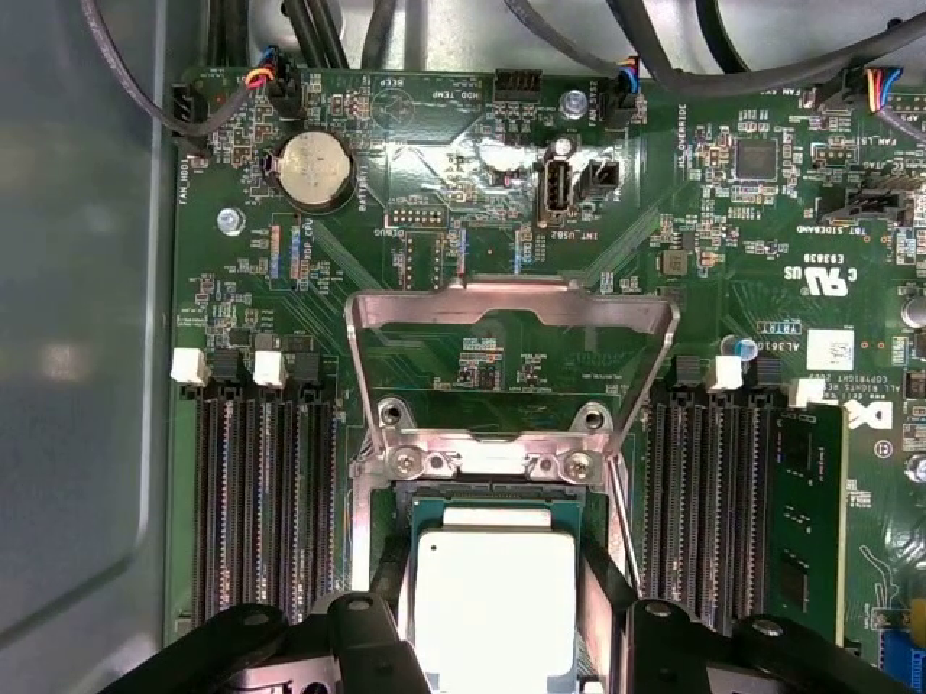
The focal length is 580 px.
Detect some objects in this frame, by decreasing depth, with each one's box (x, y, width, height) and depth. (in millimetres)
black cable: [360, 0, 36, 69], 175 mm
black cable: [224, 0, 26, 67], 175 mm
black cable: [207, 0, 17, 67], 173 mm
black cable: [308, 0, 42, 69], 171 mm
black cable: [284, 0, 43, 68], 169 mm
black cable: [696, 0, 52, 74], 163 mm
green motherboard: [166, 71, 760, 593], 160 mm
black RAM slot: [308, 403, 28, 197], 158 mm
black RAM slot: [256, 402, 25, 202], 158 mm
black RAM slot: [273, 402, 28, 214], 158 mm
black RAM slot: [661, 402, 28, 201], 158 mm
black RAM slot: [680, 405, 26, 209], 158 mm
black RAM slot: [242, 396, 21, 207], 157 mm
black RAM slot: [642, 385, 26, 212], 157 mm
black RAM slot: [715, 396, 27, 239], 156 mm
black cable: [606, 0, 320, 98], 150 mm
black cable: [875, 108, 51, 37], 144 mm
black cable: [80, 0, 170, 137], 123 mm
black cable: [504, 0, 114, 75], 123 mm

